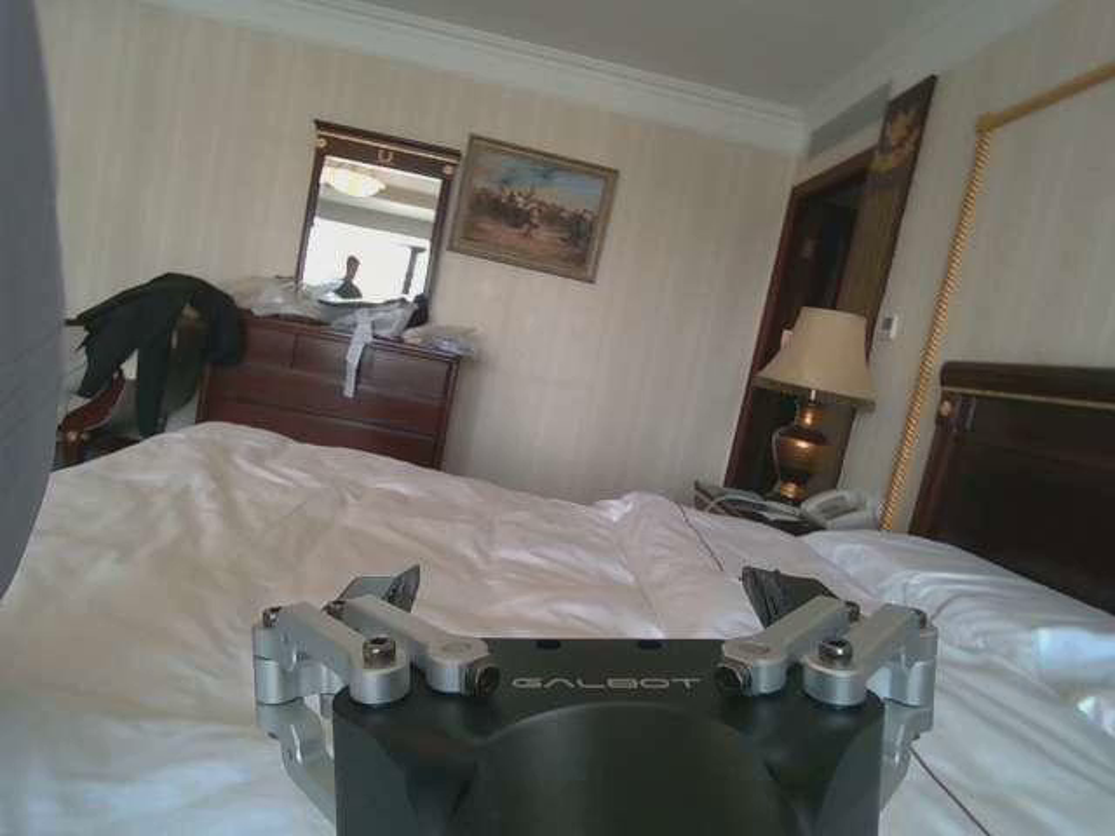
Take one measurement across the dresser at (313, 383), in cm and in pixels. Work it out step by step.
Real size: about 105.0 cm
Edge pixels: (230, 367), (450, 411)
Apparent size = sqrt((450 - 230)^2 + (411 - 367)^2) = 224 px
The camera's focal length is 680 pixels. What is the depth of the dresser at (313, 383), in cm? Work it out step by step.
Distance from the camera = focal length * real size / apparent size = 680 * 105.0 / 224 = 318.8 cm
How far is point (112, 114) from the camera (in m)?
3.45
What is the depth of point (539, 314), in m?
3.75
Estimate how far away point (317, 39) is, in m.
3.48
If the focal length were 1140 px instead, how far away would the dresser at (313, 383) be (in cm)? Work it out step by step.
Distance from the camera = focal length * real size / apparent size = 1140 * 105.0 / 224 = 534.4 cm
